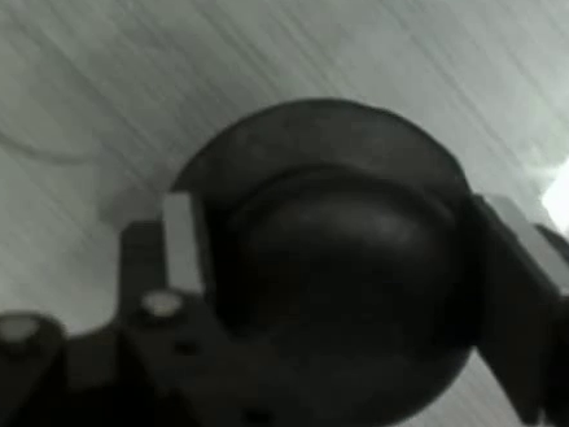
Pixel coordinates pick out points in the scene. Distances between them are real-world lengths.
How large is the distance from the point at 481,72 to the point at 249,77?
0.05m

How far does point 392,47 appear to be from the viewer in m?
0.21

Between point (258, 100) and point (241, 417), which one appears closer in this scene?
point (241, 417)

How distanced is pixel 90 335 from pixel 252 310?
0.04 m

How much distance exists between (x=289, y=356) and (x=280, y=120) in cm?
4.1

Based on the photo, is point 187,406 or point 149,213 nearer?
point 187,406

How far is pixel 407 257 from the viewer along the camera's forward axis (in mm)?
158

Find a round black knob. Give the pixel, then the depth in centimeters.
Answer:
(342, 317), 15.8 centimeters

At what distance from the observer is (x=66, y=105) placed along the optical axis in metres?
0.20

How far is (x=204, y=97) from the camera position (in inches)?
8.14

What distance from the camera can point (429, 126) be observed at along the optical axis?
0.711ft

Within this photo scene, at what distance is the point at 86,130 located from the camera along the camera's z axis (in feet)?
0.67

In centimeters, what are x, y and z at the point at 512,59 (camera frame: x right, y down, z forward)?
(4.9, -3.4, 21.4)

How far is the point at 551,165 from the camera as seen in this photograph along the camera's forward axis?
224 millimetres

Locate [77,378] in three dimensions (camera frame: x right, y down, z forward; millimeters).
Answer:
(-26, 21, 119)

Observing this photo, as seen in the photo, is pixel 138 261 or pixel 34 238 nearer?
pixel 138 261

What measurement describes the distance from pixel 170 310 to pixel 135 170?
0.09 metres

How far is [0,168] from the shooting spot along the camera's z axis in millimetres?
205
